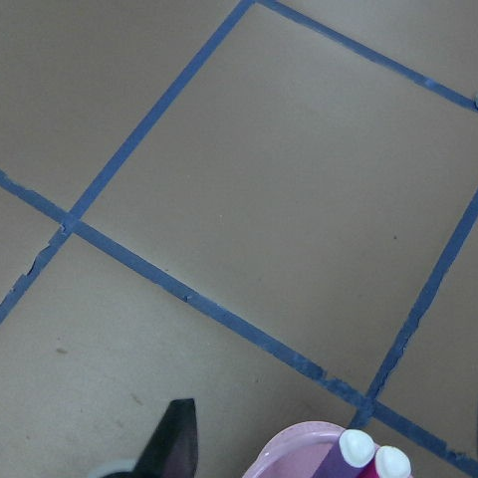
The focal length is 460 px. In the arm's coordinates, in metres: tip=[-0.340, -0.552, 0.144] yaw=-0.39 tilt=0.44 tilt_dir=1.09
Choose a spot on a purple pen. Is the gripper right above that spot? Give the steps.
Purple pen: pixel (352, 452)
Where the gripper would land: (311, 402)
Gap right in the image ≈ 0.011 m
Gap up in the image ≈ -0.019 m
Image right, in the arm's axes = (cos(yaw), sin(yaw)) = (cos(-0.39), sin(-0.39)) = (0.925, -0.380)
Image up, in the arm's axes = (-sin(yaw), cos(yaw)) = (0.380, 0.925)
Move = gap right · image right + gap up · image up = 0.011 · (0.925, -0.380) + (-0.019) · (0.380, 0.925) = (0.003, -0.022) m
New position = tip + move = (-0.340, -0.552) + (0.003, -0.022) = (-0.337, -0.574) m
Length of the move = √(0.003² + (-0.022)²) = 0.022 m
Lined up (within 0.02 m)? 0.022 ≥ 0.02, so no
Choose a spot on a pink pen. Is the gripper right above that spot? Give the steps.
Pink pen: pixel (389, 463)
Where the gripper would land: (311, 402)
Gap right in the image ≈ 0.027 m
Gap up in the image ≈ -0.024 m
Image right, in the arm's axes = (cos(yaw), sin(yaw)) = (cos(-0.39), sin(-0.39)) = (0.925, -0.380)
Image up, in the arm's axes = (-sin(yaw), cos(yaw)) = (0.380, 0.925)
Move = gap right · image right + gap up · image up = 0.027 · (0.925, -0.380) + (-0.024) · (0.380, 0.925) = (0.016, -0.032) m
New position = tip + move = (-0.340, -0.552) + (0.016, -0.032) = (-0.324, -0.584) m
Length of the move = √(0.016² + (-0.032)²) = 0.036 m
Lined up (within 0.02 m)? 0.036 ≥ 0.02, so no
